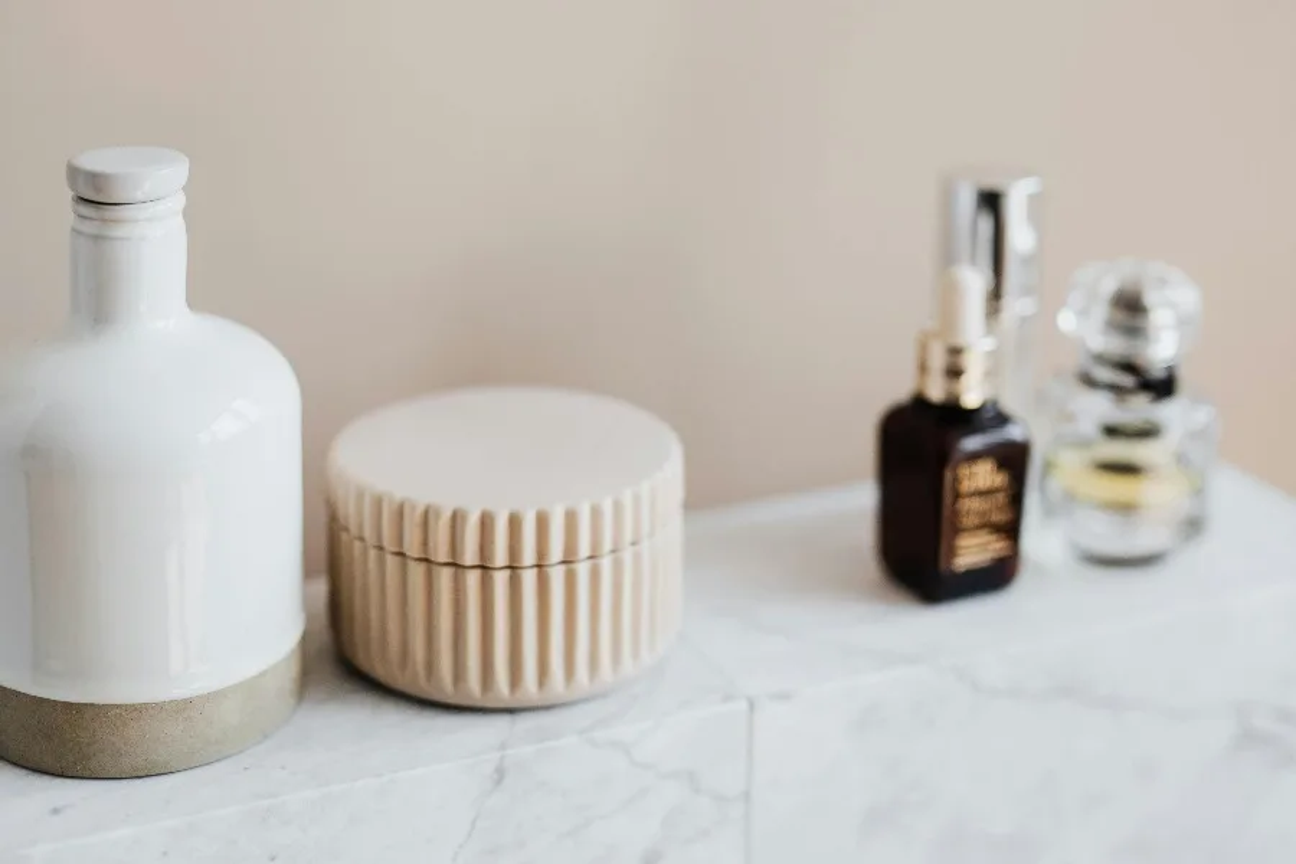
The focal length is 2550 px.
Query: What's the range from the camera to the jar lid (centimetres)? Number only.
Result: 75.2
Query: What's the range from the camera to the faceted glass perfume cap @ column 1132, row 311 (centimetres)? Number only.
Result: 83.0
Query: Say how far the faceted glass perfume cap @ column 1132, row 311 is from the beige ribbed jar @ column 504, row 543. Report lengths in centimetres. Number only.
Result: 23.3
Query: What's the depth of the amber glass pump bottle @ column 952, row 461 in this frame (centimetres)? Number only.
Result: 80.2
Query: From the viewpoint of this shot, is the pump dispenser nozzle @ column 958, row 342 under 30 centimetres away?
Result: nope
Query: Tell me how far into the scene the beige ribbed jar sits, measured from the camera. Report lengths in centimetres. Number only.
Result: 73.0
Query: the depth at pixel column 1125, row 601 (centimetres)? Number only.
Result: 83.3
Query: Along the viewing direction, how far away is pixel column 337, row 177 (centimetres)? Number only.
Result: 80.2
